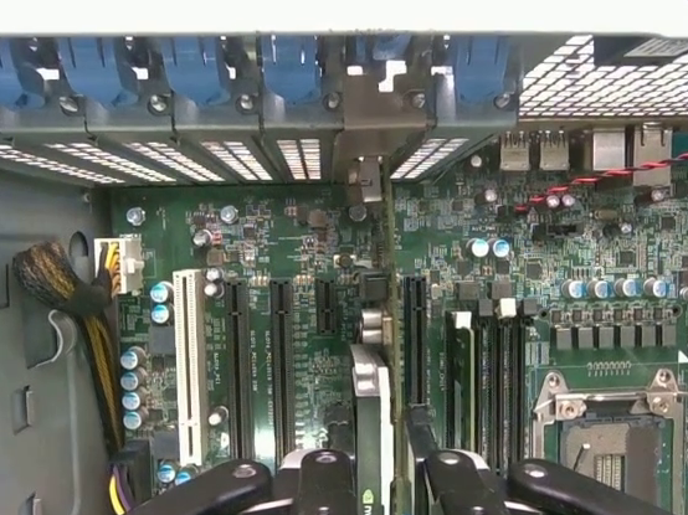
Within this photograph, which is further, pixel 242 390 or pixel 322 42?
pixel 242 390

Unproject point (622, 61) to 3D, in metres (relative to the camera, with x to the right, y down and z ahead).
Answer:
(0.057, -0.040, 0.099)

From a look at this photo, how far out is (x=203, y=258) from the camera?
22.3 cm

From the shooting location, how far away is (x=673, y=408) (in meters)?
0.23

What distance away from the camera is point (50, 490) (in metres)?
0.18

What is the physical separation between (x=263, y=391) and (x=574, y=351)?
14.8cm

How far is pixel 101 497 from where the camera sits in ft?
0.71

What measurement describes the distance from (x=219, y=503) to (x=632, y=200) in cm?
22.5

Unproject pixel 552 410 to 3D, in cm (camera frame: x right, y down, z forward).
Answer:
(9.9, 7.3, 22.9)

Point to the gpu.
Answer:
(373, 390)

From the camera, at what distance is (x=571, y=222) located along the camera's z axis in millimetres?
228

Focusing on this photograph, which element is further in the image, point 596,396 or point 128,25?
point 596,396

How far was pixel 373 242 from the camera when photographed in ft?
0.74

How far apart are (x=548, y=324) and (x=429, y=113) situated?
150 millimetres

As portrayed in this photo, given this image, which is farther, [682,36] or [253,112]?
[253,112]

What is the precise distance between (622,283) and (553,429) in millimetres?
77

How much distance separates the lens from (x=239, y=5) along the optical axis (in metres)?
0.07

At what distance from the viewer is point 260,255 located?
0.735 feet
